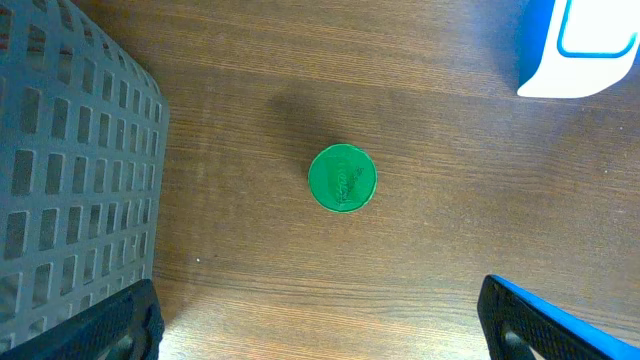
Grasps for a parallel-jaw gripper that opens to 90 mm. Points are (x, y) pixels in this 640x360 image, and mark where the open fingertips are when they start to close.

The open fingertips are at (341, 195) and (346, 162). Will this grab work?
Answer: No

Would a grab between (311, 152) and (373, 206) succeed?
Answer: Yes

